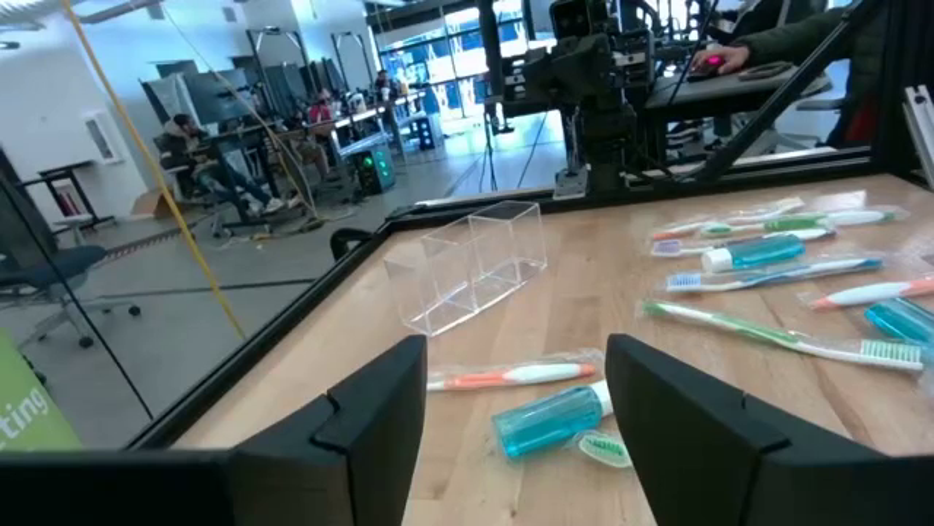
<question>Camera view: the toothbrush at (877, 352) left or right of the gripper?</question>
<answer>right</answer>
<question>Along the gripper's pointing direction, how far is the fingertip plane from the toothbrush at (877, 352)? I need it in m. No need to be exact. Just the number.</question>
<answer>0.18</answer>
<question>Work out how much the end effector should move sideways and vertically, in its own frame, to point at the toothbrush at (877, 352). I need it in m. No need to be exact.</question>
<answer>right 0.26 / down 0.10</answer>
